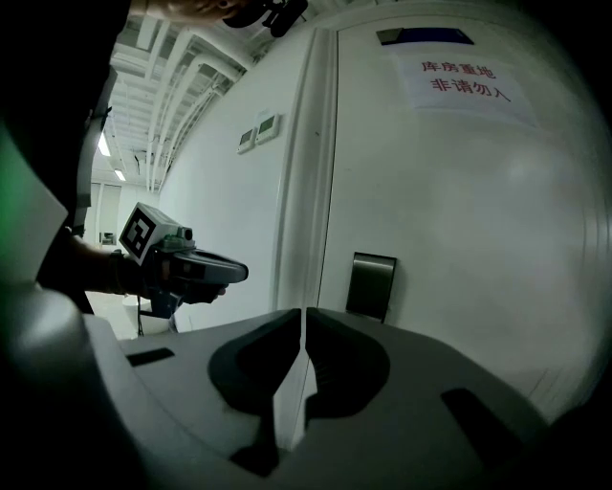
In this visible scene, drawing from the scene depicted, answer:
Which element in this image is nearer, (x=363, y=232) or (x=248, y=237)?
(x=363, y=232)

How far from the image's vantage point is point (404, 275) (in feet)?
0.656

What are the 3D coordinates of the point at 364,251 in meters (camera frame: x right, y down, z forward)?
(0.102, 0.019, 0.238)

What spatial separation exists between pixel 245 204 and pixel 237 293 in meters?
0.293

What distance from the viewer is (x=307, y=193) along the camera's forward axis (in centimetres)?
29.2

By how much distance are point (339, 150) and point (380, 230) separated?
0.600ft

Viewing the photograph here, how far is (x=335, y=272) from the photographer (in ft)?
0.874

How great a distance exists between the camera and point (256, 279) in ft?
1.263

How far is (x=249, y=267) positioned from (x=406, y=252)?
1.282 feet

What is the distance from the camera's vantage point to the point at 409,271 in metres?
0.196

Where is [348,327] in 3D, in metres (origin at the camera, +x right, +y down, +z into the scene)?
(0.024, 0.049, 0.072)

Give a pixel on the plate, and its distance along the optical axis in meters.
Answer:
(370, 285), 0.220 meters

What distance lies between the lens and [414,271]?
19.2 centimetres

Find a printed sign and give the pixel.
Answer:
(465, 80)

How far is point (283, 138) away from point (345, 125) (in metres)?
0.183

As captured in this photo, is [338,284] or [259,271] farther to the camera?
[259,271]

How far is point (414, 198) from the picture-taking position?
0.642ft

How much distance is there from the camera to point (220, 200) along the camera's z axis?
1.747 feet

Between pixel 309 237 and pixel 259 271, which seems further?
pixel 259 271
